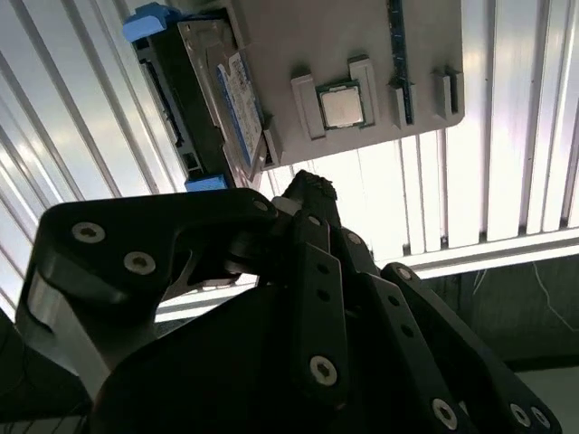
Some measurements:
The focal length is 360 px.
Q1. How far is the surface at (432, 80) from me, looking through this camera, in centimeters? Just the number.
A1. 29.2

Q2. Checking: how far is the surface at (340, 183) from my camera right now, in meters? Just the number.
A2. 0.351

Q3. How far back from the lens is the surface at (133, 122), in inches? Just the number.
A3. 12.8

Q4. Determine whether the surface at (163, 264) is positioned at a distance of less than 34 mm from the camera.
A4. no

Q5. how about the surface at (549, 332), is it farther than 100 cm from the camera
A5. yes

